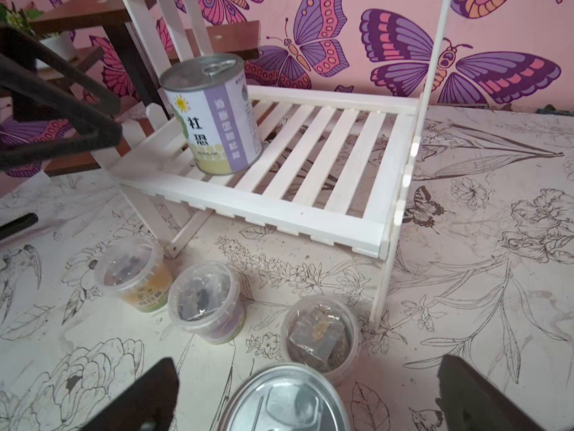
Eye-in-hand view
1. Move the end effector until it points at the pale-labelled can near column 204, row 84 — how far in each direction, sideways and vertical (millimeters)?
Move 87 millimeters to the left and 80 millimeters up to align with the pale-labelled can near column 204, row 84.
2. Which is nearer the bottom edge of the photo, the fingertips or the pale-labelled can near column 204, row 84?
The fingertips are nearer the bottom of the photo than the pale-labelled can near column 204, row 84.
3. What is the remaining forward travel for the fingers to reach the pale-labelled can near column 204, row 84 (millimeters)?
Roughly 179 millimeters ahead of the tips.
